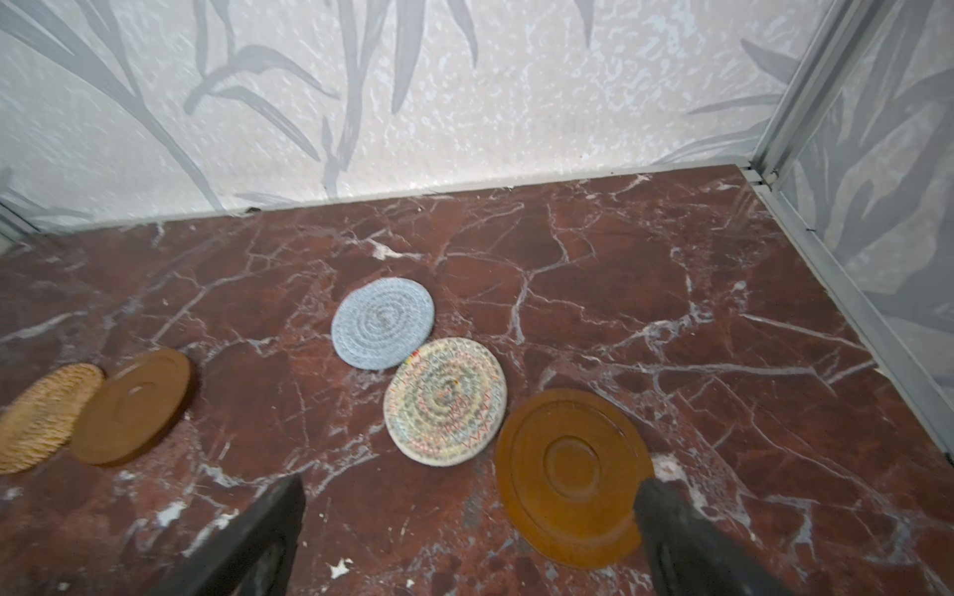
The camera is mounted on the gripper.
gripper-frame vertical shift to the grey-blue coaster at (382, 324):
8.8 centimeters down
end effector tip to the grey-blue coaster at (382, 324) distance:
26.5 centimeters
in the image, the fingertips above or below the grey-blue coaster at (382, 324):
below
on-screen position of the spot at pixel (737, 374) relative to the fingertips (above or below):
above
